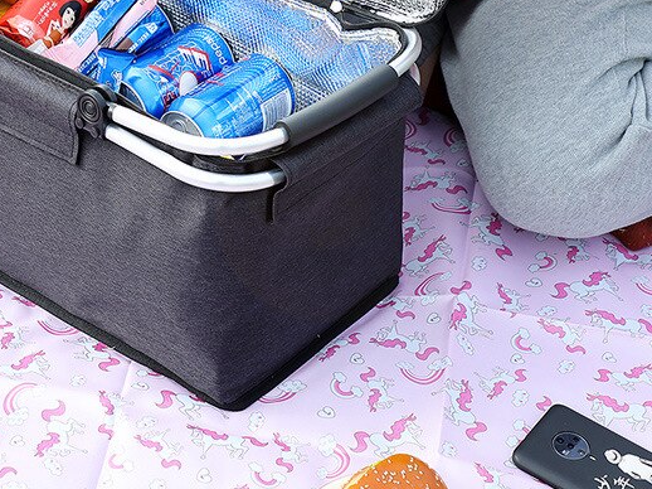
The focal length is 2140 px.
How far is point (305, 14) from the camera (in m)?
1.732
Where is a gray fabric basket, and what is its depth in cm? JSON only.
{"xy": [97, 154], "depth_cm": 154.9}
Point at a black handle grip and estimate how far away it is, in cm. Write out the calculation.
Location: (340, 105)
Edges: (288, 135), (395, 73)
Size in the image = √((395 - 288)² + (135 - 73)²) = 124 px
Actual size ≈ 8.8 cm
Distance from the camera = focal length × actual size / size in the image = 2140 × 8.8 / 124 = 151.9 cm
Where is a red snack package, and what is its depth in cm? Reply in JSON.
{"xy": [50, 3], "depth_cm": 175.1}
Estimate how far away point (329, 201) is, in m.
1.578
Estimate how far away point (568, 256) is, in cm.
178.2
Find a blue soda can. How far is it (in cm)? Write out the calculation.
Location: (236, 101)
Edges: (165, 124), (291, 82)
Size in the image = √((291 - 165)² + (124 - 82)²) = 133 px
Actual size ≈ 10.1 cm
Distance from the camera = focal length × actual size / size in the image = 2140 × 10.1 / 133 = 162.5 cm
